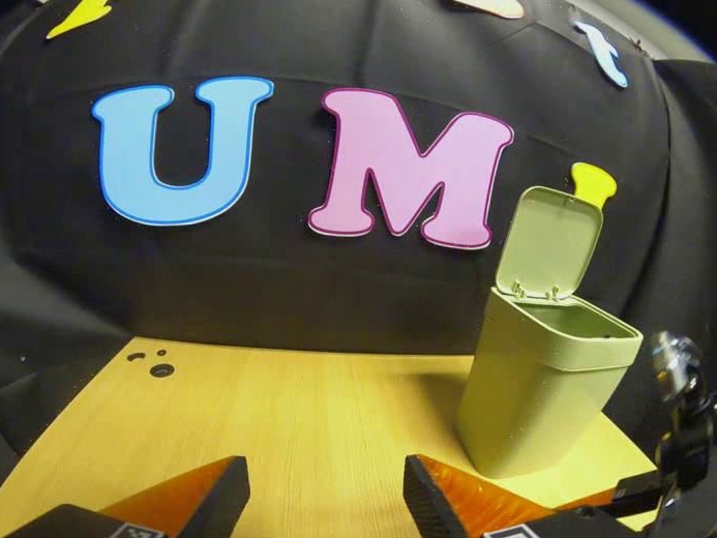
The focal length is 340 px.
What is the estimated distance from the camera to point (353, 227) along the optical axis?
0.568m

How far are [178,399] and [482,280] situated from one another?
65.3cm

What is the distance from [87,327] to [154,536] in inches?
30.36

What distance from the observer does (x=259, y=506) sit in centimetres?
29.9

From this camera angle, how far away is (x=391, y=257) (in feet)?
2.021

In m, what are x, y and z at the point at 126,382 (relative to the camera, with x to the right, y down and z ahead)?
(-0.457, 0.240, 0.500)

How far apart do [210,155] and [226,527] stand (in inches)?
21.00

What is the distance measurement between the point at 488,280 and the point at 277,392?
0.496m

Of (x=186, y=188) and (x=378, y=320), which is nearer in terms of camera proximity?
(x=186, y=188)

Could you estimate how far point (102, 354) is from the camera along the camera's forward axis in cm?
60.2

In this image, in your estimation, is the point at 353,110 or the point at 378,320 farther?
the point at 378,320

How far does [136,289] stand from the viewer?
0.559 meters

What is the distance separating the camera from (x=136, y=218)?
47.5 centimetres

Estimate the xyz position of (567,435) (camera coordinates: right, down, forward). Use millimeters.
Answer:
(331, 264, 370)

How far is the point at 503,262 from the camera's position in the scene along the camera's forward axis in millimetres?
473

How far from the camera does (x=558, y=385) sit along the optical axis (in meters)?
0.331

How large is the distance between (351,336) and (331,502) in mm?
407

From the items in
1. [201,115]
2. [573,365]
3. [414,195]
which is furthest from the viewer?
[414,195]

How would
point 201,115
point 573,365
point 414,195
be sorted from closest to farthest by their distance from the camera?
point 573,365, point 201,115, point 414,195

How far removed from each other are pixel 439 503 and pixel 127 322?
2.498ft

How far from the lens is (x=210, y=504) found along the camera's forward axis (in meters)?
0.079

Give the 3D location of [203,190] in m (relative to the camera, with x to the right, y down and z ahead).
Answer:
(-0.246, -0.153, 0.485)
